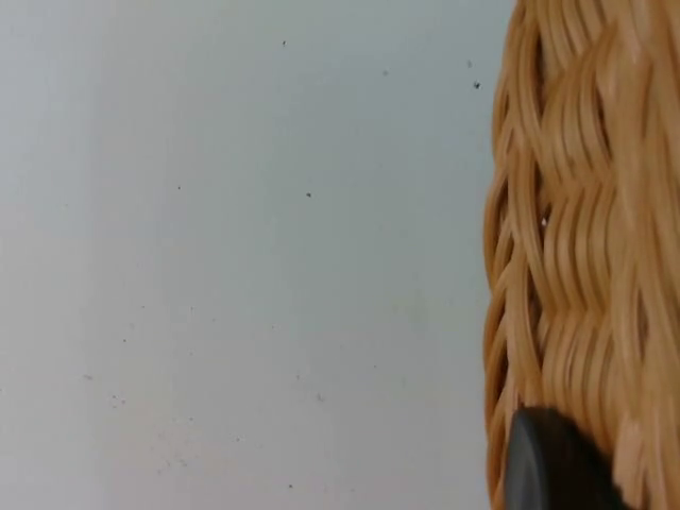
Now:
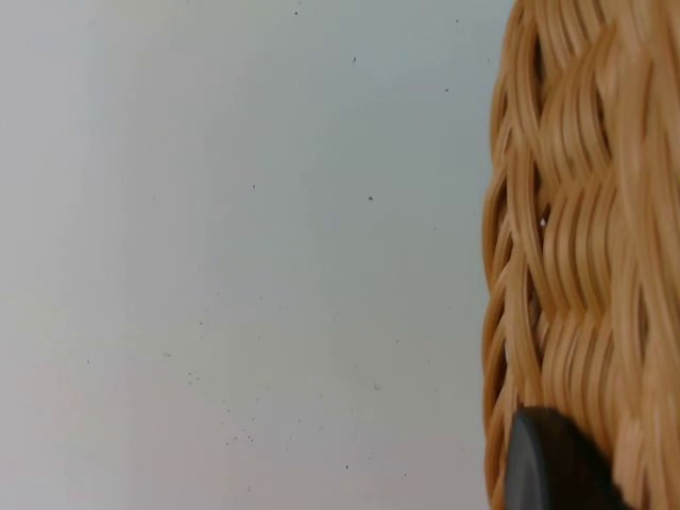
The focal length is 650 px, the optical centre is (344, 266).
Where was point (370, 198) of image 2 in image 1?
[308, 193]
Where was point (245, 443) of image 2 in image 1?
[184, 473]
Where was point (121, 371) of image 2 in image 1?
[37, 404]
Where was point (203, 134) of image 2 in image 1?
[116, 132]
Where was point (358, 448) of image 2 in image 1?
[310, 468]
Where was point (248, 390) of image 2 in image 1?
[183, 414]
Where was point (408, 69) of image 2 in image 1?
[342, 50]
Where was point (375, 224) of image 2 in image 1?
[316, 222]
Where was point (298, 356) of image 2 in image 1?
[238, 372]
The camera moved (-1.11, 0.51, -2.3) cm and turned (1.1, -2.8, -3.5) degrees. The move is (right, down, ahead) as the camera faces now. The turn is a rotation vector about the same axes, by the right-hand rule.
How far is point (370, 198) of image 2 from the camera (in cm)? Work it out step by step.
Match in image 1: (308, 193)
Lens distortion: small
Without the rotation = (308, 193) rotated by (-1.1, 2.8, 3.5) degrees = (344, 205)
Parallax in x = 344 − 370 = -26 px
Pixels from centre = 344 − 344 = 0 px
Depth = (focal length × move right − pixels from centre × move ahead) / parallax = (650 × (-1.11) − 0 × (-2.3)) / (-26) = (-721.5 − 0) / (-26) = -721.5 / (-26) = 27.8 cm
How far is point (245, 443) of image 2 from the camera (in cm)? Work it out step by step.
Match in image 1: (184, 473)
Lens distortion: small
Without the rotation = (184, 473) rotated by (-1.1, 2.8, 3.5) degrees = (204, 475)
Parallax in x = 204 − 245 = -41 px
Pixels from centre = 204 − 344 = -140 px
Depth = (focal length × move right − pixels from centre × move ahead) / parallax = (650 × (-1.11) − (-140) × (-2.3)) / (-41) = (-721.5 − 322) / (-41) = -1043.5 / (-41) = 25.5 cm
